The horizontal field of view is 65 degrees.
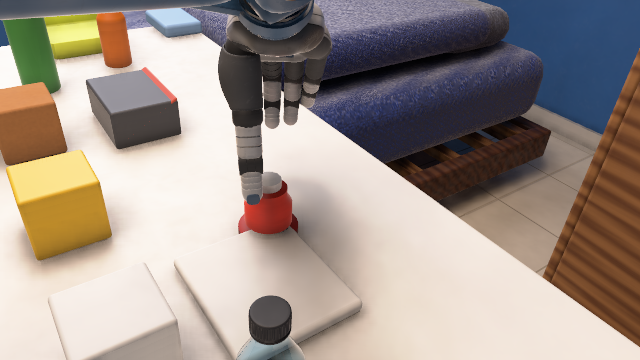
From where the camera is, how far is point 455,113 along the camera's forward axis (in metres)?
1.617

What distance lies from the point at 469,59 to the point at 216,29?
0.856m

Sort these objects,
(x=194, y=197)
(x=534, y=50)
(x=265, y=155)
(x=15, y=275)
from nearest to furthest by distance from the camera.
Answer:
1. (x=15, y=275)
2. (x=194, y=197)
3. (x=265, y=155)
4. (x=534, y=50)

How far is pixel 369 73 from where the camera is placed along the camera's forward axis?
156.1 centimetres

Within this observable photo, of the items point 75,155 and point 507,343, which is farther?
point 75,155

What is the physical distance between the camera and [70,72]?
957mm

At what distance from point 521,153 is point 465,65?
468 mm

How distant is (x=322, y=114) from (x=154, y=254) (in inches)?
33.03

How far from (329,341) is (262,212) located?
0.161m

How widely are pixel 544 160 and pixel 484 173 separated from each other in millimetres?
553

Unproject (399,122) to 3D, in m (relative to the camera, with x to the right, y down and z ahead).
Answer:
(0.235, -0.170, 1.476)

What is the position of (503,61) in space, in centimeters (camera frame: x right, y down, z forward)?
(63.5, -41.0, 173.2)

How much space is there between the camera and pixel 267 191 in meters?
0.555

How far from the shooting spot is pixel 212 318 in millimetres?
475

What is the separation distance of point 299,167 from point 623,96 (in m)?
0.700

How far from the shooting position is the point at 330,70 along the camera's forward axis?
4.470ft

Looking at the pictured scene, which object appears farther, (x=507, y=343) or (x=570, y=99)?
(x=570, y=99)

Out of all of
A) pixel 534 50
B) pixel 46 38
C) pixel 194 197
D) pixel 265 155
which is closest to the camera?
pixel 194 197

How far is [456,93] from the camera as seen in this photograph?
5.192ft

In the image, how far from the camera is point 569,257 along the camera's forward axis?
3.874 feet

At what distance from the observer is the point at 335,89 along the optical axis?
144.7cm

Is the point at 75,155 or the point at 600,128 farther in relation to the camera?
the point at 600,128

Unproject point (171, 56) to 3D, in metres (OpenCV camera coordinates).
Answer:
(-0.313, -0.260, 1.053)
